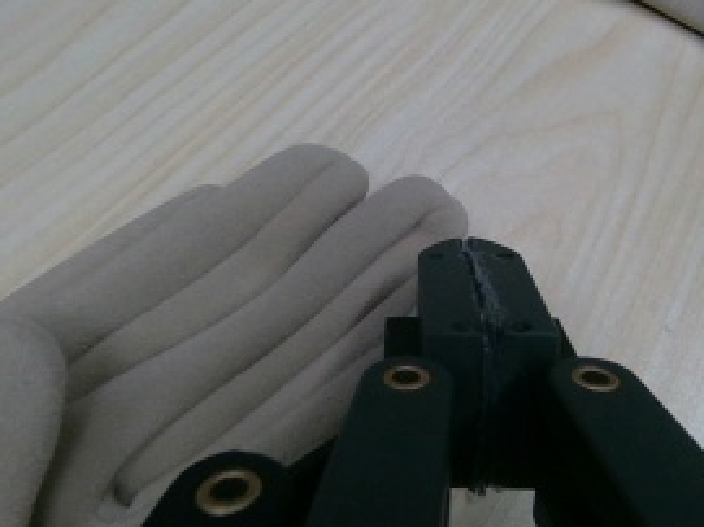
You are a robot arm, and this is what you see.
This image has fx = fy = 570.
Pixel (578, 120) is at a depth of 0.140 metres.
Relative to pixel (209, 219), pixel (133, 167) is further back by 0.033 metres.
The straight-line distance between pixel (133, 167) and pixel (110, 414) is 0.070 metres.
